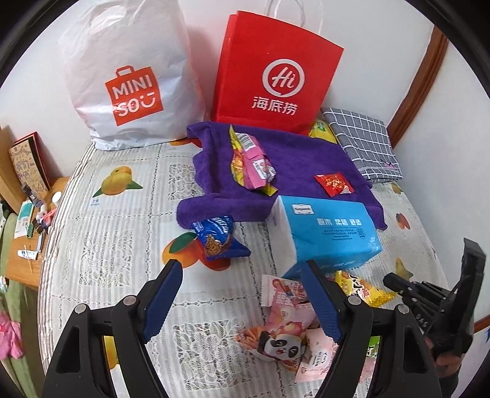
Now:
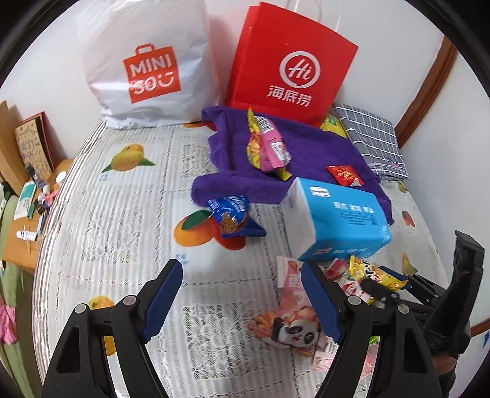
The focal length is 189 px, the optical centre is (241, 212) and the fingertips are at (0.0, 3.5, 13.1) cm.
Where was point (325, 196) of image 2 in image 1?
[308, 213]
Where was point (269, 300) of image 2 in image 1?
[255, 317]
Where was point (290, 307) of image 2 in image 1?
[276, 322]
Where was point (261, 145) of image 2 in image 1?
[243, 163]
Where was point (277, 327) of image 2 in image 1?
[263, 340]
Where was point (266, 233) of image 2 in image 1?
[250, 253]
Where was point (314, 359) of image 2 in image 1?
[299, 371]
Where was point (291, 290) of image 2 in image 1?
[278, 307]
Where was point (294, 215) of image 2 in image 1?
[277, 234]
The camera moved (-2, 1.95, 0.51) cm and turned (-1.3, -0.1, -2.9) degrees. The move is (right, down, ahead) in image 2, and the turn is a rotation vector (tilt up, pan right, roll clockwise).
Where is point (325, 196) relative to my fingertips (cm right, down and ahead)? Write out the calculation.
Match in image 1: (308, 213)
Lens distortion: too large to triangulate
Depth by eye ≈ 20.6 cm
Right of the camera ≈ 9.8 cm
Down from the camera ≈ -1.9 cm
Offset = (right, down, depth) - fingertips = (9.8, -1.9, 20.6) - (0.0, 3.5, 13.1) = (9.8, -5.4, 7.5) cm
If I closed now, would that point be between the fingertips? no
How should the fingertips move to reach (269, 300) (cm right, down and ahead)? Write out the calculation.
Match in image 1: (255, 317)
Lens distortion: too large to triangulate
Depth by eye ≈ 18.2 cm
Right of the camera ≈ 3.0 cm
Down from the camera ≈ 9.2 cm
Offset = (right, down, depth) - fingertips = (3.0, 9.2, 18.2) - (0.0, 3.5, 13.1) = (3.0, 5.7, 5.1) cm
If I closed now, would that point be between the fingertips? no
